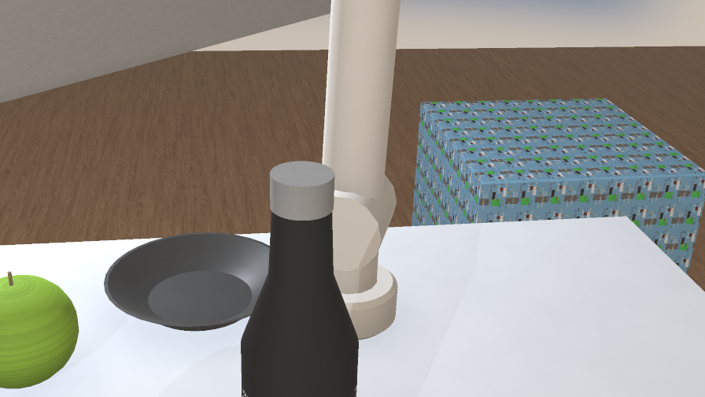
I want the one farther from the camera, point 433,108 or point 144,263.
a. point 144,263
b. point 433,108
b
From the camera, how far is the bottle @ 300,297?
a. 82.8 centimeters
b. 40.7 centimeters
b
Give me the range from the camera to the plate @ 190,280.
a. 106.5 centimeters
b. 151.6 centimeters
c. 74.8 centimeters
c
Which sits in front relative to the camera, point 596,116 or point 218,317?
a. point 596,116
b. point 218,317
b
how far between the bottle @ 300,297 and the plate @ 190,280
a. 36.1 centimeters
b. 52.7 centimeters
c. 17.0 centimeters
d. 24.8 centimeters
a
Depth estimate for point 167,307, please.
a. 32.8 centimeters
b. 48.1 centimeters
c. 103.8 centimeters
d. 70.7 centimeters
d
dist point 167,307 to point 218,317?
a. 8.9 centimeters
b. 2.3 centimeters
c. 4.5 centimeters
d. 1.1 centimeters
c
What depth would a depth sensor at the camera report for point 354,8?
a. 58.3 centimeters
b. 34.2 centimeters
a
